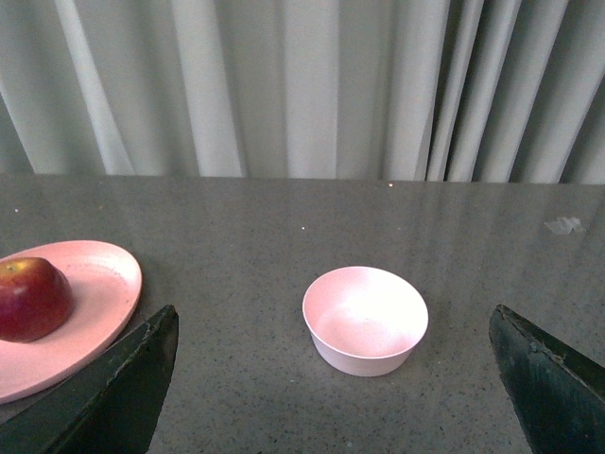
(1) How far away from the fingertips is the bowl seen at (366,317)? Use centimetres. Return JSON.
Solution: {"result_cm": 34.1}
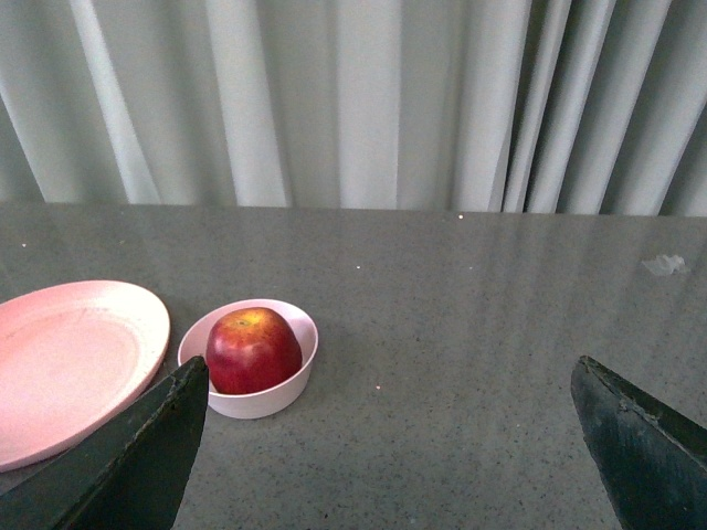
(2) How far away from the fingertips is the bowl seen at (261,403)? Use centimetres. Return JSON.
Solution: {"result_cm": 27.5}
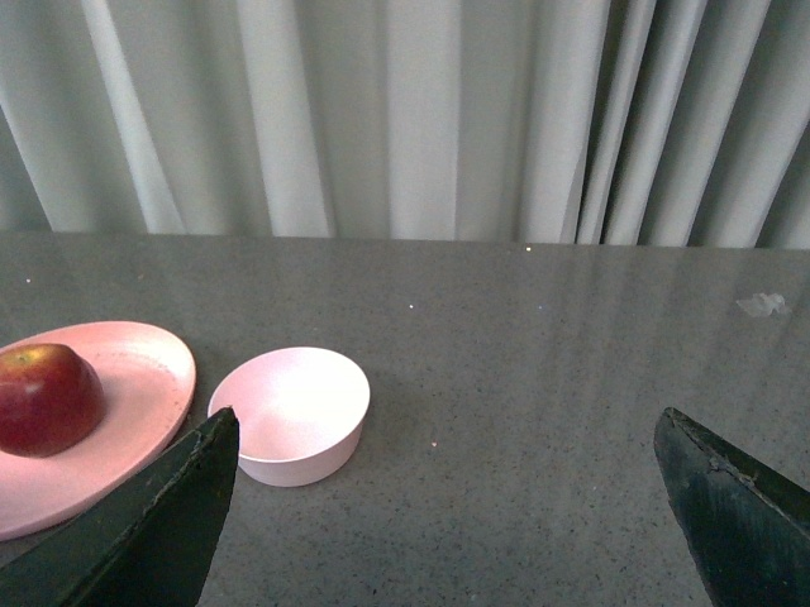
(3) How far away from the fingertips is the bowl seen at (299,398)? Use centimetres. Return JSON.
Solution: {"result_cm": 36.5}
